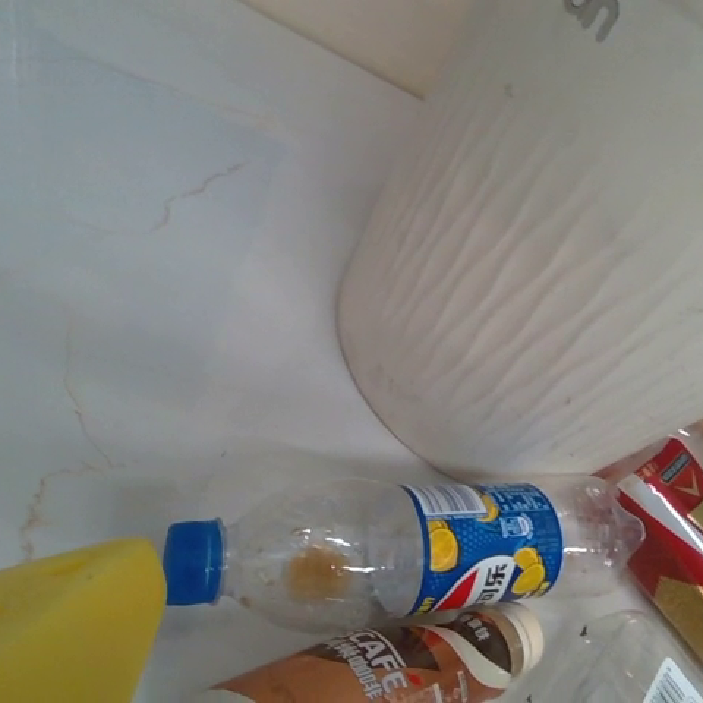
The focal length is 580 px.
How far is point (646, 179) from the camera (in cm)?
19.5
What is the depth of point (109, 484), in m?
0.25
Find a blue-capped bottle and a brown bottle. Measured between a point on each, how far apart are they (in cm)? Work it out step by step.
Blue-capped bottle: at (341, 555), depth: about 23.1 cm
Brown bottle: at (465, 659), depth: about 23.7 cm
Gap across the image: about 6.7 cm
Depth gap = 23.7 - 23.1 = 0.6 cm
Total distance = sqrt(gap across the image^2 + depth gap^2) = sqrt(6.7^2 + 0.6^2) = 6.7 cm
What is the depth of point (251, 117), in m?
0.43
